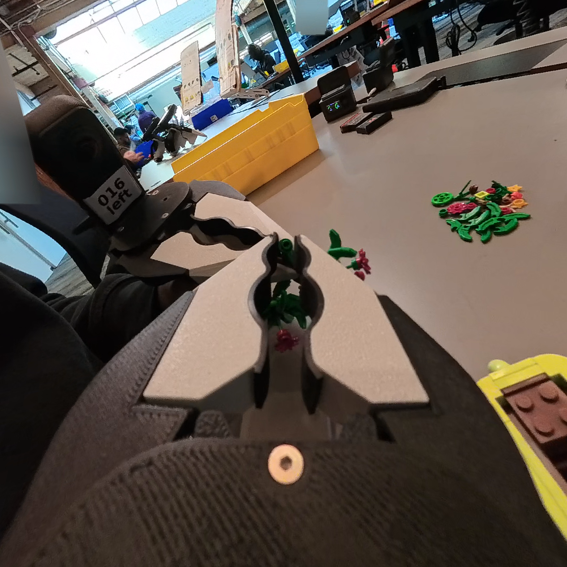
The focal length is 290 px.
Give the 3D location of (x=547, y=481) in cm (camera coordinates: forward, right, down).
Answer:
(8.8, 7.7, 5.6)

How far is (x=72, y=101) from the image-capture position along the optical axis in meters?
0.166

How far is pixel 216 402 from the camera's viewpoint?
6.7cm

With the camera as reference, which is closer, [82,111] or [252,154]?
[82,111]

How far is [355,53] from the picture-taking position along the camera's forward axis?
3.028 metres

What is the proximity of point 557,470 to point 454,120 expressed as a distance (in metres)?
0.424

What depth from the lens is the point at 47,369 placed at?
224 millimetres

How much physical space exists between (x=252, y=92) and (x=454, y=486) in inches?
61.45

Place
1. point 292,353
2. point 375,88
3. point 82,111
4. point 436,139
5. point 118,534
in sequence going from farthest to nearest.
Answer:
point 375,88 → point 436,139 → point 292,353 → point 82,111 → point 118,534

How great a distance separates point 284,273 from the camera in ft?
0.496

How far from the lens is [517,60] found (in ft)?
1.369

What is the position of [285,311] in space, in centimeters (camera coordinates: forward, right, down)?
(15.3, 0.2, 1.4)

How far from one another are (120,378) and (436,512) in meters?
0.067

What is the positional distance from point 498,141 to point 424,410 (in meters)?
0.353

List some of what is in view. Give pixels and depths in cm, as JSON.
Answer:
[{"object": "magenta flower", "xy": [286, 340], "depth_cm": 16.0}, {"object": "yellow bin", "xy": [252, 148], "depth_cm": 51.0}, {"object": "lime-green brick planter", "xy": [557, 442], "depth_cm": 9.5}]

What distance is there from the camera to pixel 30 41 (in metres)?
4.343

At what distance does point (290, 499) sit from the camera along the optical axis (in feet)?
0.159

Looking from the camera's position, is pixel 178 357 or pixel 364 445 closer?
pixel 364 445
